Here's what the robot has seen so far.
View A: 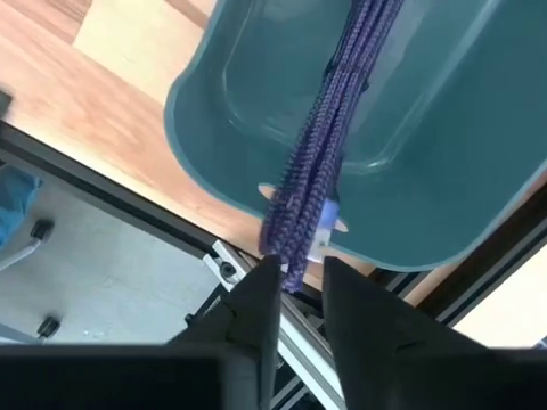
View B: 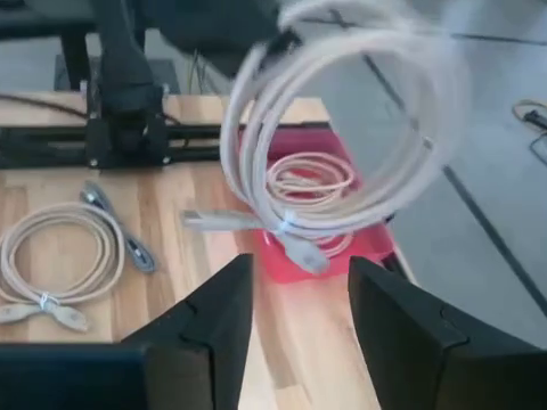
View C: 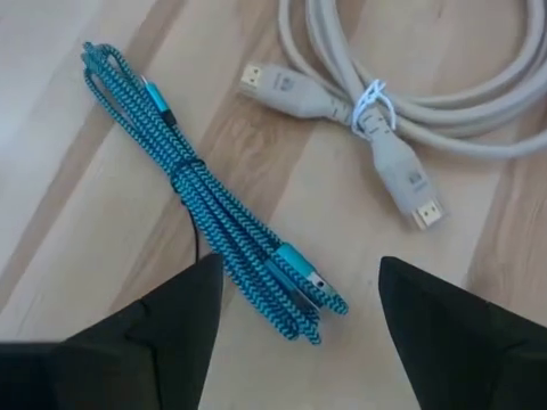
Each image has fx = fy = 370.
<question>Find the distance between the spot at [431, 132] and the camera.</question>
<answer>About 169 millimeters.</answer>
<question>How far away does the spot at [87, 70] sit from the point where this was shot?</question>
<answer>About 181 millimeters.</answer>
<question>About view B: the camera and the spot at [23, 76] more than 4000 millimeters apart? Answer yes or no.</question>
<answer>No.</answer>
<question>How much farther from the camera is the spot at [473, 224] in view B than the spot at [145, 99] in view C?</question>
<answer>1894 millimeters.</answer>
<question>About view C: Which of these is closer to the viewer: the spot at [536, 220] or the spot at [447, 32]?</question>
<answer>The spot at [536, 220].</answer>
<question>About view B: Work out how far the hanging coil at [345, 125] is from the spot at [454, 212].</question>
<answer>About 825 millimeters.</answer>
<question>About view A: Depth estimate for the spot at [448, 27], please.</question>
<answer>About 198 millimeters.</answer>
